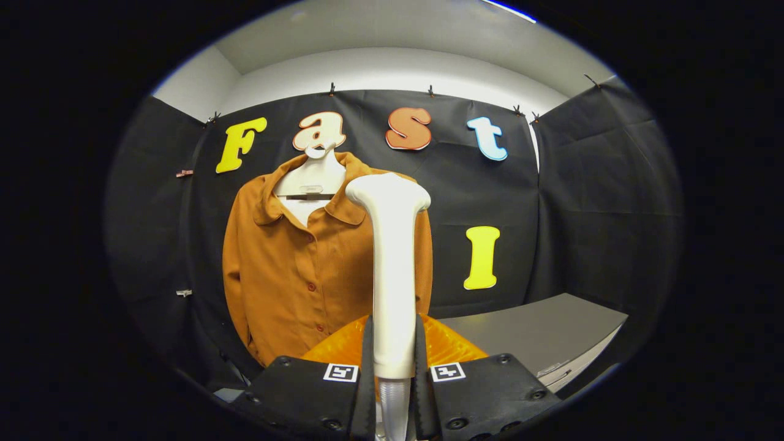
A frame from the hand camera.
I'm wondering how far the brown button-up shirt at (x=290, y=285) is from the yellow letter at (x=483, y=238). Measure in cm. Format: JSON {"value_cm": 74.2}
